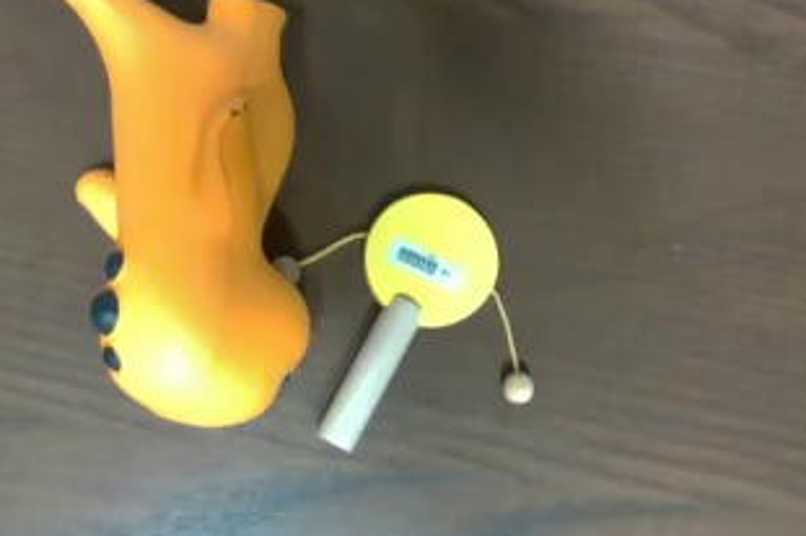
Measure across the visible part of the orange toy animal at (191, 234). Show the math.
Real span ≈ 13.1 cm
Endpoints: (169, 13), (211, 425)
Apparent span = sqrt((211 - 169)^2 + (425 - 13)^2) = 414 px
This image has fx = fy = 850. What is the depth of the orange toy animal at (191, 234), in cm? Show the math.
Distance = focal length * real span / apparent span = 850 * 13.1 / 414 = 26.9 cm
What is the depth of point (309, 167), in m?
0.322
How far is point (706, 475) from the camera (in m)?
0.324
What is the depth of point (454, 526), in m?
0.317
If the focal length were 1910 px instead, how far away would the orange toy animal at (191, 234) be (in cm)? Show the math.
Distance = focal length * real span / apparent span = 1910 * 13.1 / 414 = 60.4 cm
